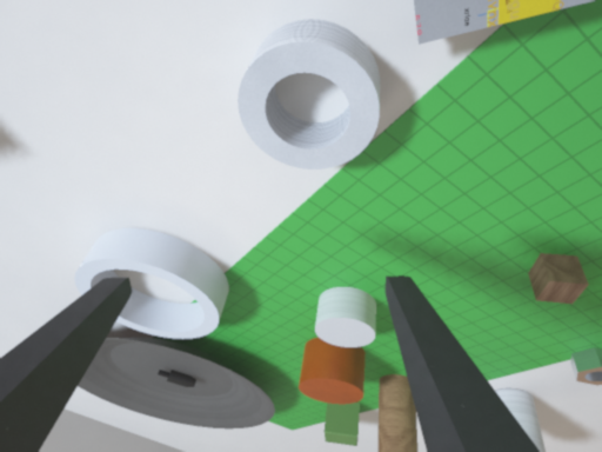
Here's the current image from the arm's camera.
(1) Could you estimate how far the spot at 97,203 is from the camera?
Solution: approximately 235 mm
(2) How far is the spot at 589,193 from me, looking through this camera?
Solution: approximately 177 mm
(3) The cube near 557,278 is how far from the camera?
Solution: approximately 197 mm
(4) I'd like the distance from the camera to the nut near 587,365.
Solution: approximately 264 mm
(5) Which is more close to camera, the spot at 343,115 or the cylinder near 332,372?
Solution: the spot at 343,115
